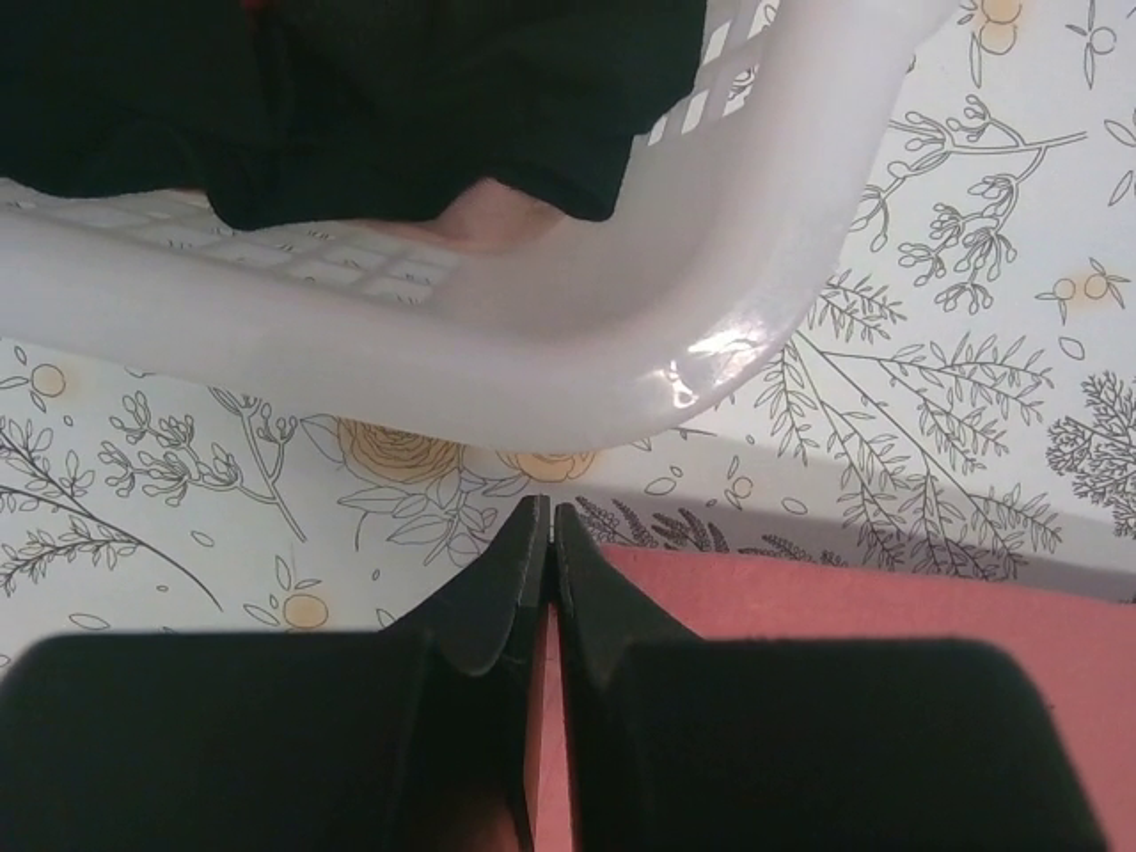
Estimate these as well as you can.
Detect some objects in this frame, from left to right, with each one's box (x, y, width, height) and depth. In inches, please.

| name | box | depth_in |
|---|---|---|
| white plastic laundry basket | [0, 0, 957, 451] | 3.3 |
| dark green cloth | [0, 0, 705, 229] | 4.0 |

